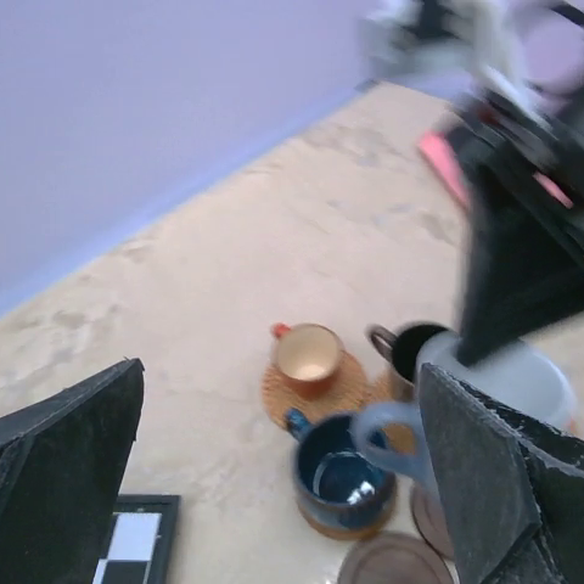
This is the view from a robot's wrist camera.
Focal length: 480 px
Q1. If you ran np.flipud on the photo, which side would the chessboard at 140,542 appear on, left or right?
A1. left

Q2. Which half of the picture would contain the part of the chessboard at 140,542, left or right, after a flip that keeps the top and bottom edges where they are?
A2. right

